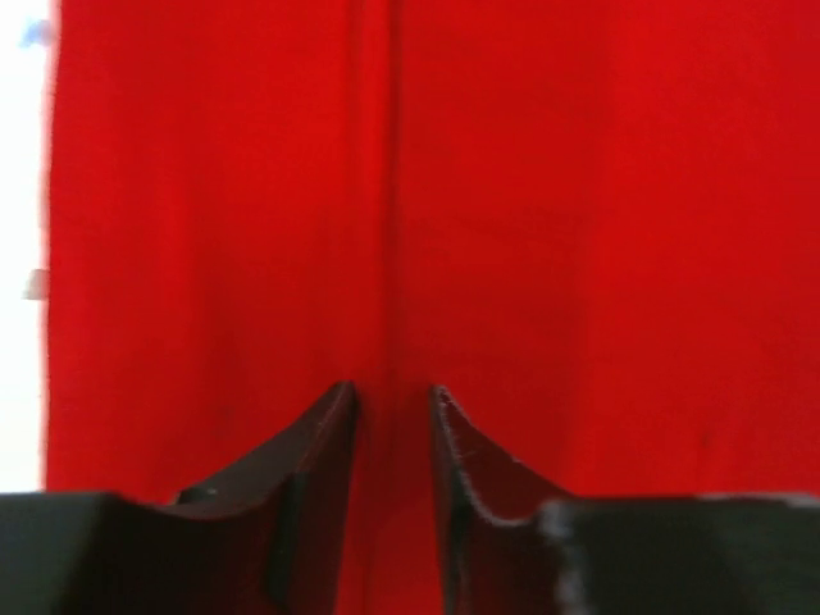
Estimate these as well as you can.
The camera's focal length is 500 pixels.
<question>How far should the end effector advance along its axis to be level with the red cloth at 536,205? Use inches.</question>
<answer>Approximately 1.9 in.</answer>
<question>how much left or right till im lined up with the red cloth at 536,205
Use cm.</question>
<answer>4.6 cm right, roughly.</answer>
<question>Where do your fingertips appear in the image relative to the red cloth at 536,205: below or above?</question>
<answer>In the image, the fingertips are below the red cloth at 536,205.</answer>
